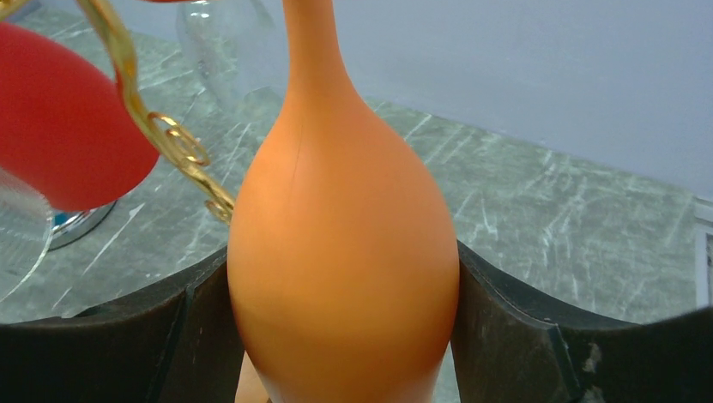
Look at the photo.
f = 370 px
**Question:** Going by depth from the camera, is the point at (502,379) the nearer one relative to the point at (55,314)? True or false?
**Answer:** true

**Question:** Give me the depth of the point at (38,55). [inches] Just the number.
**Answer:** 7.5

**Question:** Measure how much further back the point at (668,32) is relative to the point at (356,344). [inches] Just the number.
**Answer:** 9.0

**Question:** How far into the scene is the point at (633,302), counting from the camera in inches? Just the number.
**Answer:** 14.2

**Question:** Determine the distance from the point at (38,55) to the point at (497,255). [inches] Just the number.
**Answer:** 15.6

